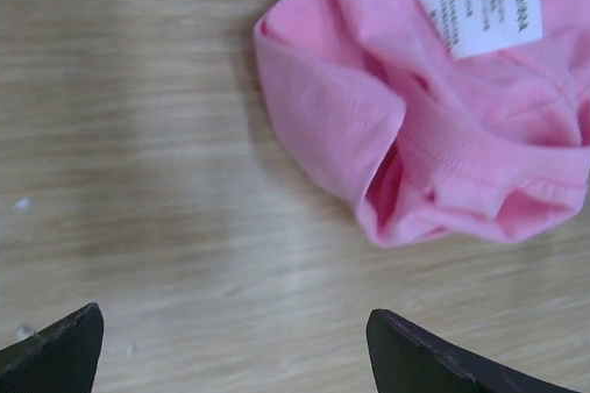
**Which of the pink fabric at (435, 144) and the white label at (478, 18) is closer to the fingertips? Reply in plain English.**
The pink fabric is closer.

